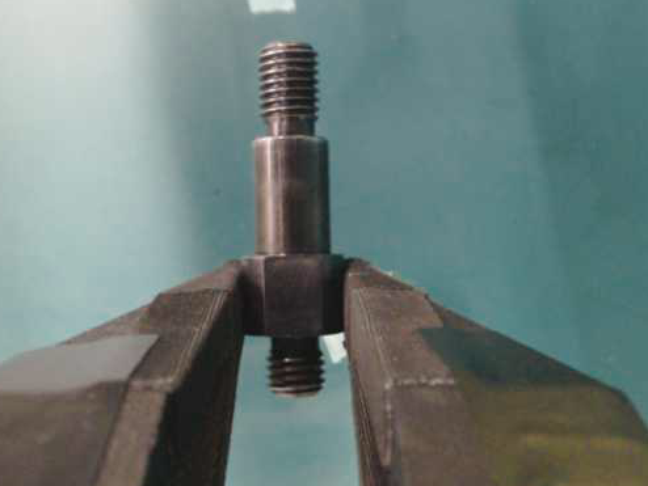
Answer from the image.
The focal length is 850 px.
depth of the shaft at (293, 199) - 6.1 in
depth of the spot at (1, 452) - 2.7 in
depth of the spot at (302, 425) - 8.0 in
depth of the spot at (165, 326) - 4.2 in
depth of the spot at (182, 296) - 4.8 in
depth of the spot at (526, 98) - 8.0 in
